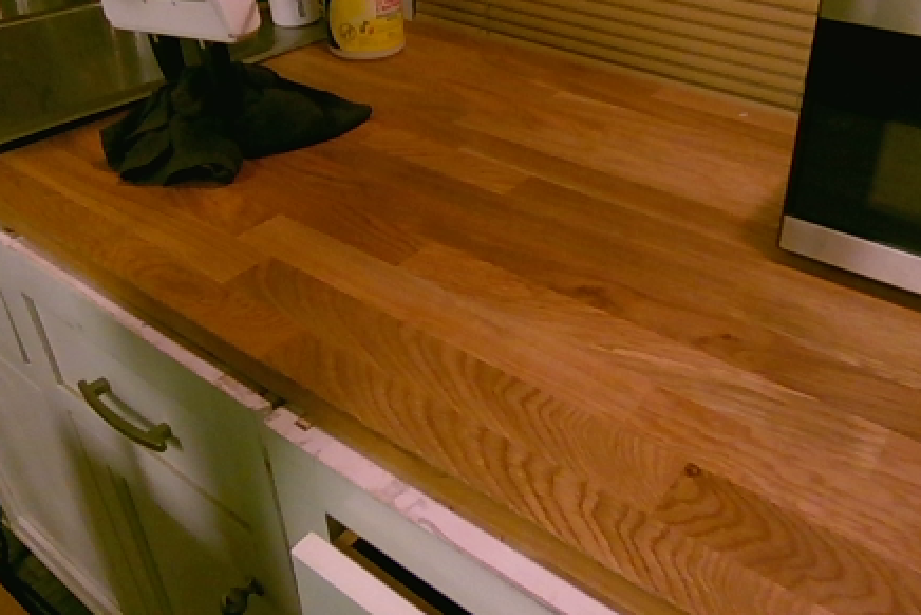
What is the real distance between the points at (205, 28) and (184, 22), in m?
0.030
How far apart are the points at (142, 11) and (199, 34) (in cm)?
8.1
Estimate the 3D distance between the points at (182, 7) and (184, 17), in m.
0.011
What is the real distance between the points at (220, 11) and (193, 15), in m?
0.047
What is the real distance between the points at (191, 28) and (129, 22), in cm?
9.8
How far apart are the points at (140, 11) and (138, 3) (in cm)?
0.9
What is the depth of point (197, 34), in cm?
81.6
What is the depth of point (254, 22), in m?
0.804
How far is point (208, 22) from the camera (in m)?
0.797
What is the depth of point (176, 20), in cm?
82.1
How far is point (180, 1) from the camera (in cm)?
80.4
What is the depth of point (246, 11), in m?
0.794
